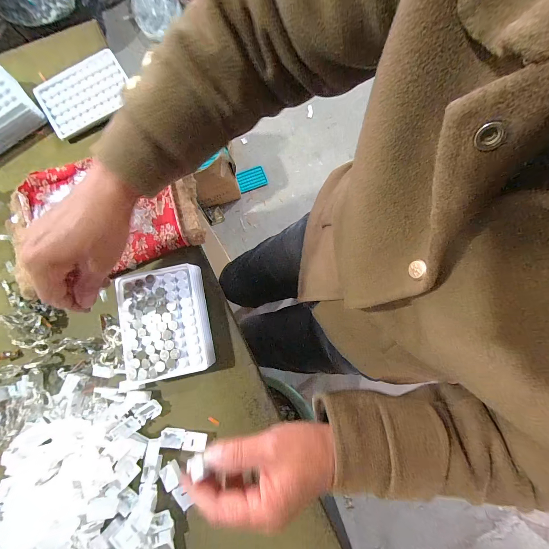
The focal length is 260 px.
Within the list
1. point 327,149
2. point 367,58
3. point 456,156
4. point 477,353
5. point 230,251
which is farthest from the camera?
point 327,149

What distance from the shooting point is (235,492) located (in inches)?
8.11

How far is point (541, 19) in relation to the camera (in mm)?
87

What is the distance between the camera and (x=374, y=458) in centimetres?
22.0

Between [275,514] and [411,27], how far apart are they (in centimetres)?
32.5

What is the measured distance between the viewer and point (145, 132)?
0.20m

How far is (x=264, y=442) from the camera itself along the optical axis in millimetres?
218

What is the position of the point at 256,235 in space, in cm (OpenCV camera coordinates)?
(-7.5, -16.2, 107.9)

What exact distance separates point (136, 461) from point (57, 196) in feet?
1.14

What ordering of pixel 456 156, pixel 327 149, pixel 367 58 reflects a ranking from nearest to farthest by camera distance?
pixel 456 156 → pixel 367 58 → pixel 327 149

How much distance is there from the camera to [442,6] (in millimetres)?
126

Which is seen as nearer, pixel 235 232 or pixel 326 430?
pixel 326 430

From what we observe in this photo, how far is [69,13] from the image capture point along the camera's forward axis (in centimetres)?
104.0

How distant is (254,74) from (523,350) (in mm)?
293

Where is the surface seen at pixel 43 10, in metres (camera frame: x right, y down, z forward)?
(-0.945, -1.079, 1.047)

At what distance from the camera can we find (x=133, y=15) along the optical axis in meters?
1.23

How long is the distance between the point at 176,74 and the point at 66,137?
0.28 meters

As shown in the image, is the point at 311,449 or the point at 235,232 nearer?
the point at 311,449

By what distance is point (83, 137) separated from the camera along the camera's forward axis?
378 mm

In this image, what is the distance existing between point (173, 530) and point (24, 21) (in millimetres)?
1805

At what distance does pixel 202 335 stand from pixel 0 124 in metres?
0.40

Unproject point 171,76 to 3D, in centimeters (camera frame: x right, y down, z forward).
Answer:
(-8.0, -15.3, 19.8)

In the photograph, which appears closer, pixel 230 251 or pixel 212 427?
pixel 212 427
